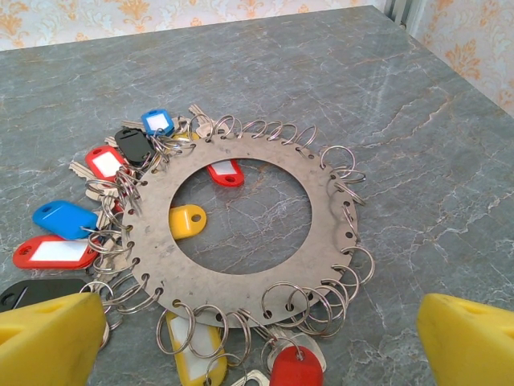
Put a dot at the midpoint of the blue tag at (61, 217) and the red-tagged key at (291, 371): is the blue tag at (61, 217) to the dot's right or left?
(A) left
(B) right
(A)
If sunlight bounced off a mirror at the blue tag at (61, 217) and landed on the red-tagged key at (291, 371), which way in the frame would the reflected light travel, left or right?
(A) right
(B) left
(A)
